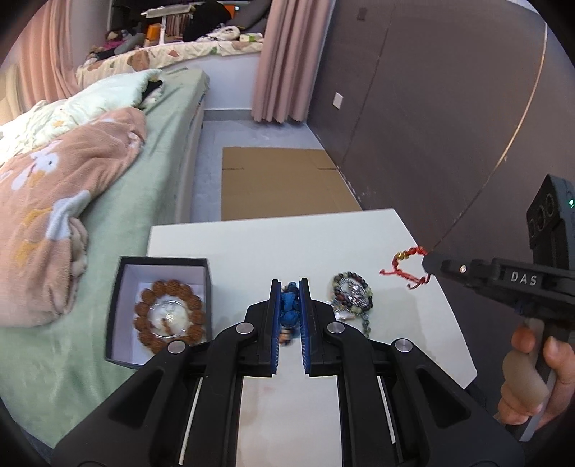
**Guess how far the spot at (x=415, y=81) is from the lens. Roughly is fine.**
Around 0.62 metres.

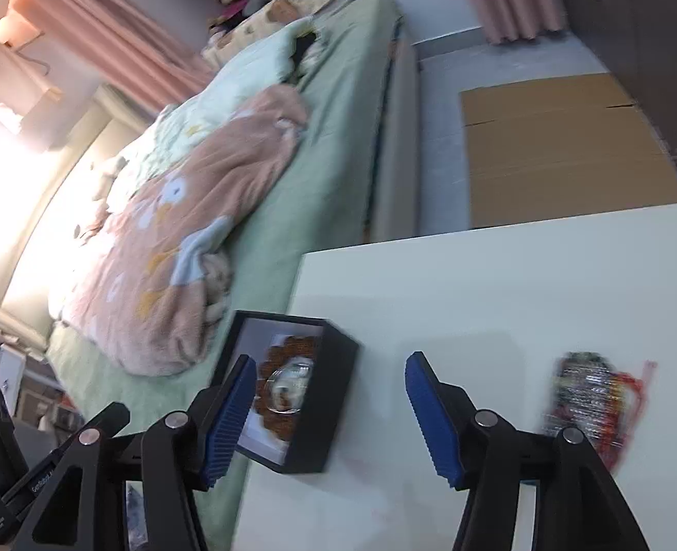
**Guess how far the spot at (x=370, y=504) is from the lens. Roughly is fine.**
Around 0.19 metres.

